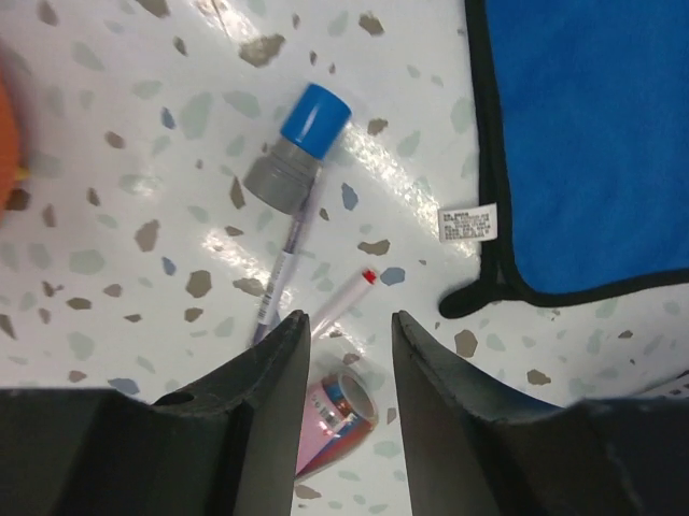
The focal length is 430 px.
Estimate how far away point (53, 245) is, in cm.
24.4
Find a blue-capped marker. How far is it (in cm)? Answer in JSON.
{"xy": [281, 177], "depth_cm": 21.6}
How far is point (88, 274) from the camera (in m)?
0.251
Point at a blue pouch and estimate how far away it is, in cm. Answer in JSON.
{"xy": [579, 80], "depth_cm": 23.3}
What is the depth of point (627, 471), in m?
0.031
